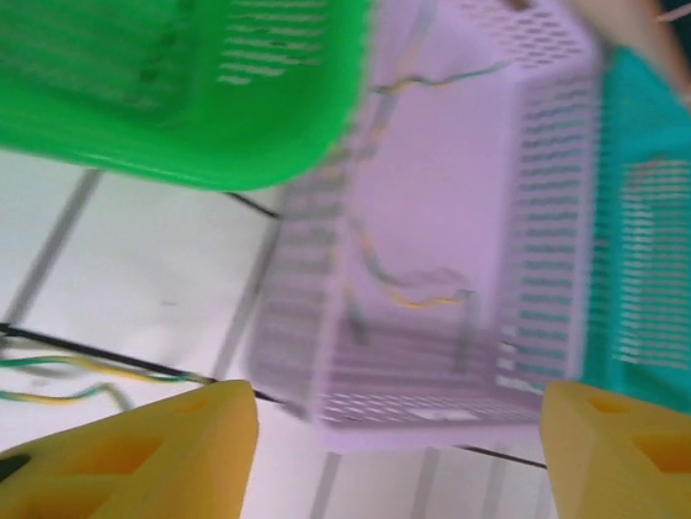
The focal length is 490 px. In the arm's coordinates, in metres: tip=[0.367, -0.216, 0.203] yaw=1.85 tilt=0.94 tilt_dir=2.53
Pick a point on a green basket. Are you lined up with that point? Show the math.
Green basket: at (185, 56)
Going straight down, the gripper lands at: (98, 320)
Error right in the image: about 0.034 m
Error up in the image: about 0.136 m
Image right, in the arm's axes = (cos(yaw), sin(yaw)) = (cos(1.85), sin(1.85)) = (-0.276, 0.961)
Image up, in the arm's axes = (-sin(yaw), cos(yaw)) = (-0.961, -0.276)
Move = error right * image right + error up * image up = 0.034 * (-0.276, 0.961) + 0.136 * (-0.961, -0.276) = (-0.140, -0.005) m
Target = tip + move = (0.367, -0.216) + (-0.140, -0.005) = (0.227, -0.221) m
Distance to move = sqrt((-0.140)^2 + (-0.005)^2) = 0.140 m
Lined up (within 0.02 m)? 0.140 >= 0.02, so no
